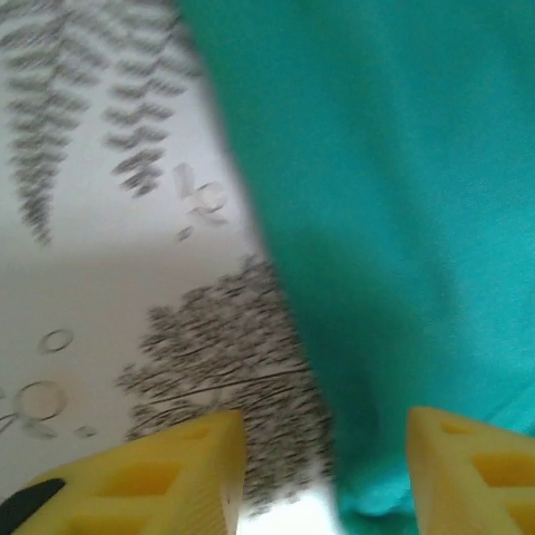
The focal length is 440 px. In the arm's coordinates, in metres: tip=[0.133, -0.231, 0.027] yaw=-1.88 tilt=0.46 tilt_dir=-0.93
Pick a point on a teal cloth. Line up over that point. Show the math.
Teal cloth: pixel (454, 162)
Spot straight below the gripper: (308, 400)
Error right in the image ≈ 0.038 m
Error up in the image ≈ 0.059 m
Image right, in the arm's axes = (cos(yaw), sin(yaw)) = (cos(-1.88), sin(-1.88)) = (-0.304, -0.953)
Image up, in the arm's axes = (-sin(yaw), cos(yaw)) = (0.953, -0.304)
Move = error right * image right + error up * image up = 0.038 * (-0.304, -0.953) + 0.059 * (0.953, -0.304) = (0.045, -0.054) m
New position = tip + move = (0.133, -0.231) + (0.045, -0.054) = (0.178, -0.285) m
Length of the move = sqrt(0.045^2 + (-0.054)^2) = 0.070 m
Lined up to begin with (within 0.02 m)? 0.070 >= 0.02, so no
